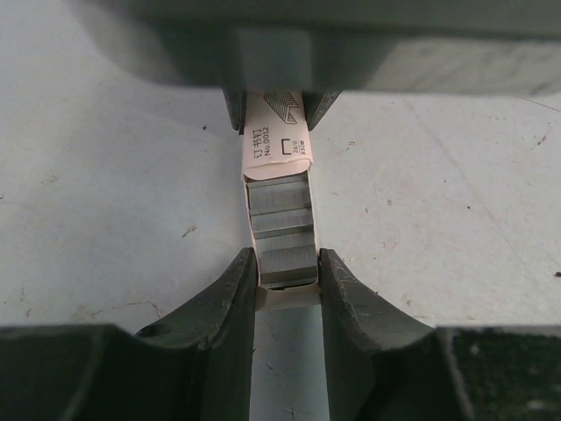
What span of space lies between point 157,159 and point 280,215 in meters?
0.072

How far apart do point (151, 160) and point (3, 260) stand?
0.260 feet

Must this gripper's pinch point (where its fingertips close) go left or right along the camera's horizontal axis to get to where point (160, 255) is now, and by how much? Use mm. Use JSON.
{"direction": "left", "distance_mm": 56}

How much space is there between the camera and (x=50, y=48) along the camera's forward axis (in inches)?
8.64

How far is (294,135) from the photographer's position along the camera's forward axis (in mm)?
154

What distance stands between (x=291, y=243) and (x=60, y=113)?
14.6cm

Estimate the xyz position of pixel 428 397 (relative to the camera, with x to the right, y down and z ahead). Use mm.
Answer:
(15, 19, 37)

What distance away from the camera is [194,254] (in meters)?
0.165

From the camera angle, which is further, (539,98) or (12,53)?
(12,53)

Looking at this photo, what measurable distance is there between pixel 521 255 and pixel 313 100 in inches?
4.16

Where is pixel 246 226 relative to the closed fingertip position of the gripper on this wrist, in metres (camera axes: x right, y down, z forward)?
(-0.019, -0.011, 0.017)

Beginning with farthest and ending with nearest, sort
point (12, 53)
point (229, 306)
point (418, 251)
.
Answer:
point (12, 53) → point (418, 251) → point (229, 306)

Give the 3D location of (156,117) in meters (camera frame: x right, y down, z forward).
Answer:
(-0.063, -0.047, 0.194)

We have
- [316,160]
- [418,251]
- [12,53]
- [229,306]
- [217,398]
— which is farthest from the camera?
[12,53]

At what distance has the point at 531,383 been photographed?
3.0 cm

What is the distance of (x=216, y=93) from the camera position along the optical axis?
0.641 feet

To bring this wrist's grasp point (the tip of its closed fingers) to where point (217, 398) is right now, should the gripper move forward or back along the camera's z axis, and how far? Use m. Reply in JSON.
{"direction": "back", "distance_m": 0.087}

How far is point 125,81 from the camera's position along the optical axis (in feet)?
0.671

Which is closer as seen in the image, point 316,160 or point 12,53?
point 316,160

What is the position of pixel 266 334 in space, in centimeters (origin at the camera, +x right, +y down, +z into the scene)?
(-0.5, 4.9, 15.0)

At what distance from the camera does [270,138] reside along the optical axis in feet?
0.510

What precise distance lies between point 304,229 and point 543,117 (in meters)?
0.126

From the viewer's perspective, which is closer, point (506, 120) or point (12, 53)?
point (506, 120)

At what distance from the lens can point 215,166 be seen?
0.589 feet

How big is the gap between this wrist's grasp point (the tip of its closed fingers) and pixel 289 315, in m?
0.024

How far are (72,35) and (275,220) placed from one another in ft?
0.567

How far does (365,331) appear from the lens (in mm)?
70
